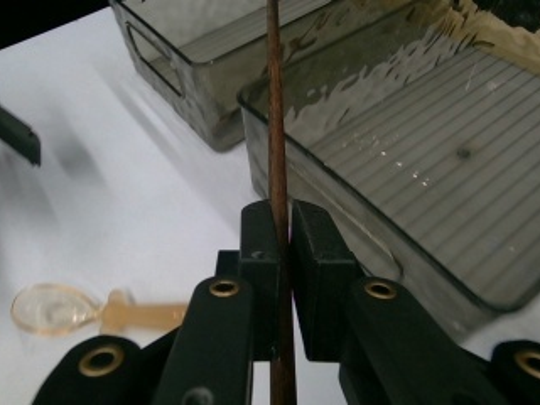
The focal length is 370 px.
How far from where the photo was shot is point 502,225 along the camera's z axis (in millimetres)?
227

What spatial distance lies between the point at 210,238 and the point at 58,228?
10.9 centimetres

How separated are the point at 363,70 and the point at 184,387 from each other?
0.252 meters

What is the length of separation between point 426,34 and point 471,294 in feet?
0.725

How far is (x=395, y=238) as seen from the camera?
143mm

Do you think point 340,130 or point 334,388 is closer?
point 334,388

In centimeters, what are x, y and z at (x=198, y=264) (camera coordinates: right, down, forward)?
(-4.4, 3.8, 22.2)

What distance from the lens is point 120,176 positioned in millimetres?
268

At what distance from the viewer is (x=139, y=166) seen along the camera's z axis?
273mm

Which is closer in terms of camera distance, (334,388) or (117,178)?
(334,388)

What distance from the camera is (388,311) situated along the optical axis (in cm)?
6.4

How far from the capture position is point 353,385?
0.069m

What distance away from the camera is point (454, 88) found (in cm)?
30.1

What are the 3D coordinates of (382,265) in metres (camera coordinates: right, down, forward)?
(0.049, 0.028, 0.165)

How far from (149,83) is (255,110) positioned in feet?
0.620

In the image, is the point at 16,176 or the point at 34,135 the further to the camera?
the point at 16,176

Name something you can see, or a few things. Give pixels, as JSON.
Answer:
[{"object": "thin brown chopstick", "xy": [275, 102]}]

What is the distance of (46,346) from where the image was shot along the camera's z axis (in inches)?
7.72
